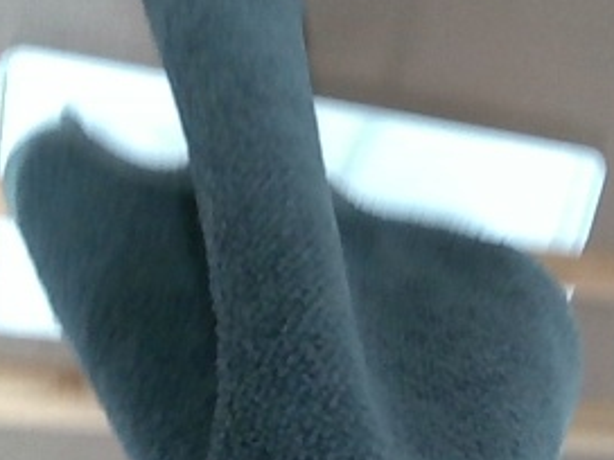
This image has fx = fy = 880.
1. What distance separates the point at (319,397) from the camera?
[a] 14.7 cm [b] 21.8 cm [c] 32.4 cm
[a]
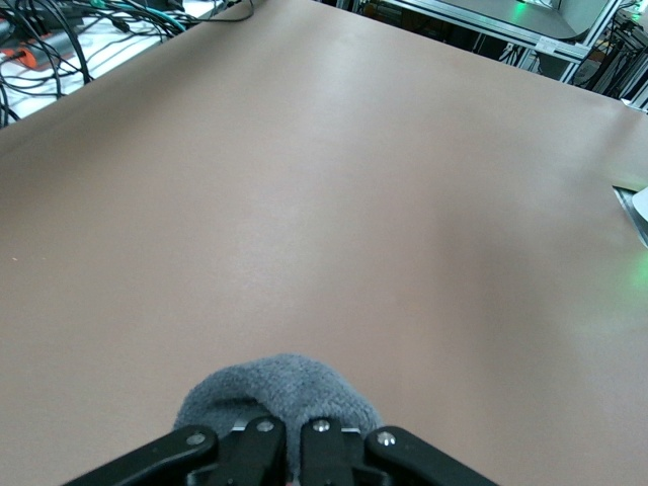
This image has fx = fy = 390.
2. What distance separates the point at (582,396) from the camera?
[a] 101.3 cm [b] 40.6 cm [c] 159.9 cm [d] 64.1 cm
[b]
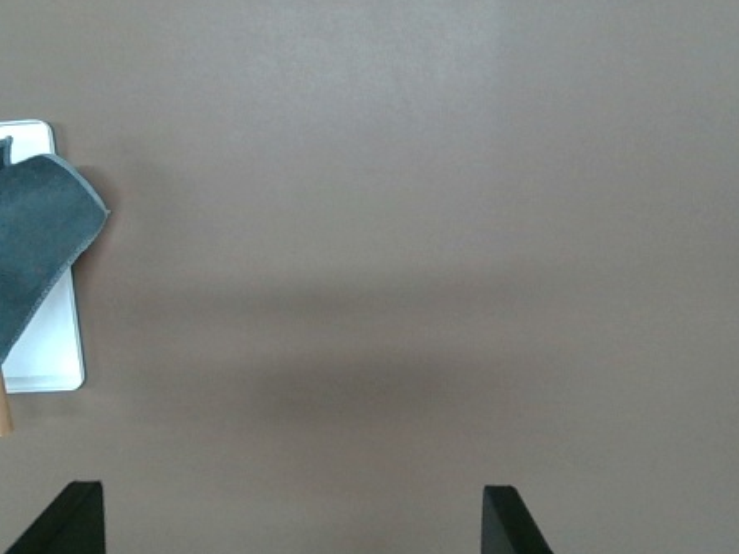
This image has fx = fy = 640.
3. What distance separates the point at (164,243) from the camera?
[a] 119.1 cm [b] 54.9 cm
[b]
